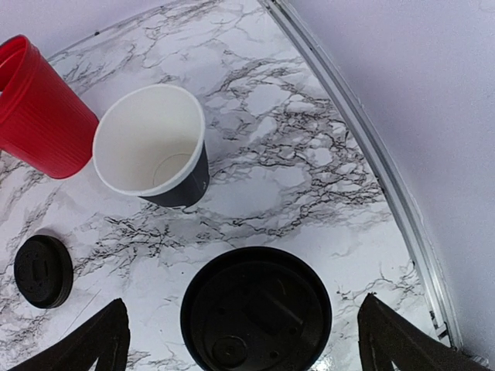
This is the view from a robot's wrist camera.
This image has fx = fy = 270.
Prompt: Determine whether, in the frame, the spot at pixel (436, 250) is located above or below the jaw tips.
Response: In the frame, the spot at pixel (436, 250) is above the jaw tips.

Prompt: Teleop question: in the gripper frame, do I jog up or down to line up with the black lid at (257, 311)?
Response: You'd move down.

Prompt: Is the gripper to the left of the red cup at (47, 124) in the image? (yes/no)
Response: no

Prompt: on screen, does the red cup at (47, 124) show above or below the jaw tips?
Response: In the image, the red cup at (47, 124) is above the jaw tips.

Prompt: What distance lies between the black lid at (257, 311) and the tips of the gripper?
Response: It's 4.0 cm.

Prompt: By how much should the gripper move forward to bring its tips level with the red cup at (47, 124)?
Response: That'd be 15.9 cm.

